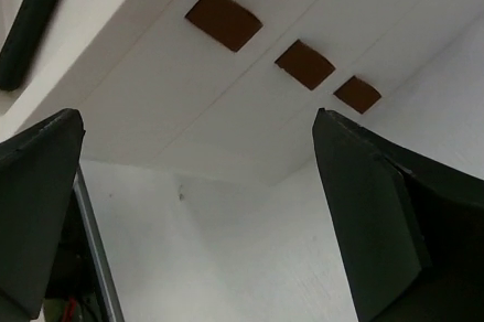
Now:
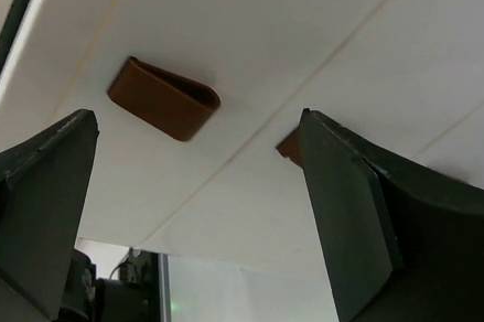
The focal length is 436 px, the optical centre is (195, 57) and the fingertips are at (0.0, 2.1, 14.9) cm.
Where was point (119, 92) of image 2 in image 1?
[195, 15]
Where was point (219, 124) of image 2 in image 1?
[249, 41]
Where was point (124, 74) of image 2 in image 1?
[201, 1]
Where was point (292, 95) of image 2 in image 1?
[300, 16]
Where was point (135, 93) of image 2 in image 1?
[207, 15]
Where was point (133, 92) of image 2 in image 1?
[206, 15]
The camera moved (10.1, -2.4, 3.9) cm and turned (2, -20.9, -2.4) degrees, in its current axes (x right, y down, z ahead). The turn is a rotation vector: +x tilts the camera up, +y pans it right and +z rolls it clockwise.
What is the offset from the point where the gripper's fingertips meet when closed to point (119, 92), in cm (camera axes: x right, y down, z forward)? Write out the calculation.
Same point in image 1: (195, 15)
Lens distortion: small
Corrected for the turn = (195, 15) rotated by (-2, 20.9, 2.4) degrees = (363, 32)
Disparity in x = 363 − 119 = 244 px
Pixels from centre = 363 − 195 = 168 px
Depth = (focal length × move right − pixels from centre × move ahead) ÷ disparity = (436 × 10.1 − 168 × 3.9) ÷ 244 = (4403.6 − 655.2) ÷ 244 = 3748.4 ÷ 244 = 15.4 cm
Right of the camera = (x − centre x) × depth ÷ focal length = (119 − 195) × 15.4 ÷ 436 = -2.7 cm
Down from the camera = (y − centre y) × depth ÷ focal length = (92 − 57) × 15.4 ÷ 436 = 1.2 cm
Offset = (right, down, depth) − fingertips = (-2.7, 1.2, 15.4) − (0.0, 2.1, 14.9) = (-2.7, -0.9, 0.5) cm
Would the fingertips close on that exact spot? maybe
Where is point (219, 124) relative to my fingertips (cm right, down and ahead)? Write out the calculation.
Same point in image 1: (249, 41)
Lens distortion: small
Corrected for the turn = (249, 41) rotated by (-2, 20.9, 2.4) degrees = (427, 62)
Disparity in x = 427 − 219 = 208 px
Pixels from centre = 427 − 195 = 232 px
Depth = (focal length × move right − pixels from centre × move ahead) ÷ disparity = (436 × 10.1 − 232 × 3.9) ÷ 208 = (4403.6 − 904.8) ÷ 208 = 3498.8 ÷ 208 = 16.8 cm
Right of the camera = (x − centre x) × depth ÷ focal length = (219 − 195) × 16.8 ÷ 436 = 0.9 cm
Down from the camera = (y − centre y) × depth ÷ focal length = (124 − 57) × 16.8 ÷ 436 = 2.6 cm
Offset = (right, down, depth) − fingertips = (0.9, 2.6, 16.8) − (0.0, 2.1, 14.9) = (0.9, 0.5, 1.9) cm
Would the fingertips close on that exact spot? maybe
